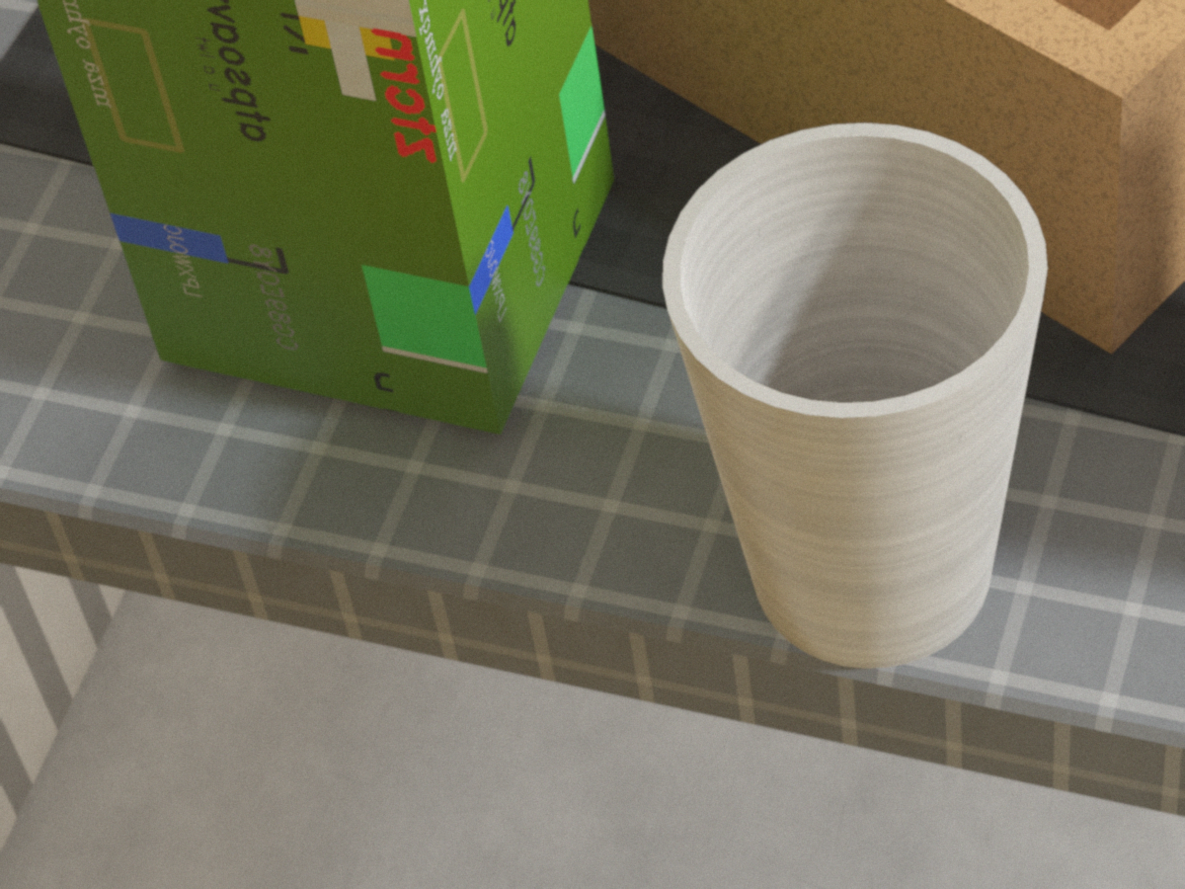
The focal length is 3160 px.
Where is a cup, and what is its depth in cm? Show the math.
Pixel: (855, 318)
Edges: (683, 360), (1018, 423)
Apparent size = sqrt((1018 - 683)**2 + (423 - 360)**2) = 341 px
Actual size ~ 6.1 cm
Distance from the camera = focal length * actual size / apparent size = 3160 * 6.1 / 341 = 56.5 cm
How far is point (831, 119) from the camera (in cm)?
65.2
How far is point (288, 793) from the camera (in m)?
1.540
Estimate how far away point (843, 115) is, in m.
0.648
